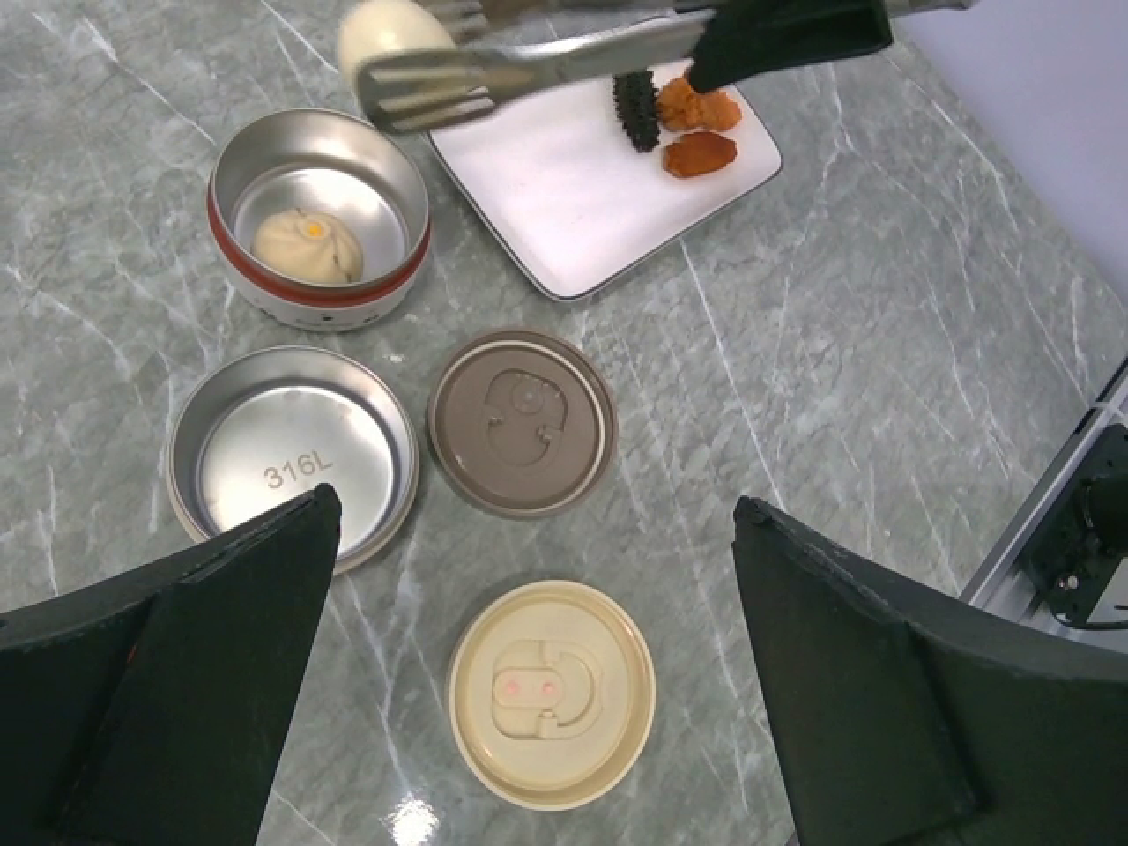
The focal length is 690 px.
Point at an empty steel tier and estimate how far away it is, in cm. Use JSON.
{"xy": [291, 462], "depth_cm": 36.7}
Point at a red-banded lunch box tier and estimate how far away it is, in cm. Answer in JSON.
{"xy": [328, 300], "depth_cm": 36.1}
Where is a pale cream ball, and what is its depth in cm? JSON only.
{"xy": [392, 29], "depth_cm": 26.7}
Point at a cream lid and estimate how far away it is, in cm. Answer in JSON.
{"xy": [550, 693], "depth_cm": 38.1}
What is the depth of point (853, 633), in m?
0.088
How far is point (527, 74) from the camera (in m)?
0.275
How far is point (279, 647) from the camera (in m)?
0.120
